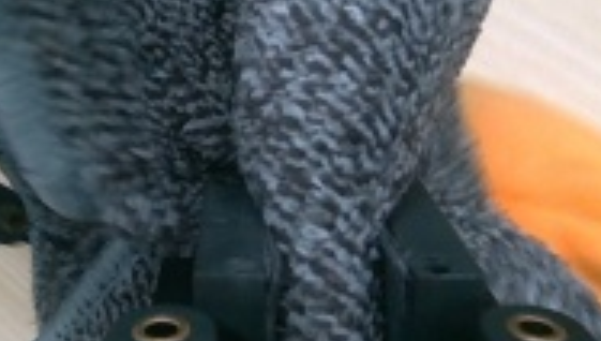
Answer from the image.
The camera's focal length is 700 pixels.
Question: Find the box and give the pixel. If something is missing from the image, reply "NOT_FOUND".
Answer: NOT_FOUND

